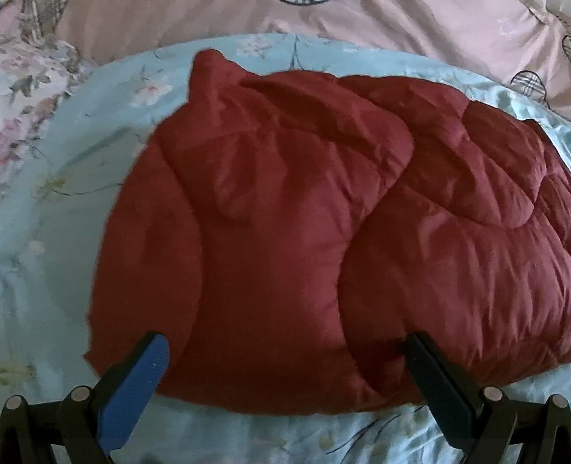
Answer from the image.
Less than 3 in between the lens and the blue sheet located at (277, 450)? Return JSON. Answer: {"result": false}
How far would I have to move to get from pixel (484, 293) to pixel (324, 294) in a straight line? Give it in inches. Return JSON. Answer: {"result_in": 3.5}
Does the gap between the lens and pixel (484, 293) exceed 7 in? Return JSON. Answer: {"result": false}
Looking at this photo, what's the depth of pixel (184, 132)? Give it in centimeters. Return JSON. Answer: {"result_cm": 16.9}
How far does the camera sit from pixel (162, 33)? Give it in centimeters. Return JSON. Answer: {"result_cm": 39.2}
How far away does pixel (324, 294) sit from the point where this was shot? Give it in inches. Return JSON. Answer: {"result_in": 4.9}
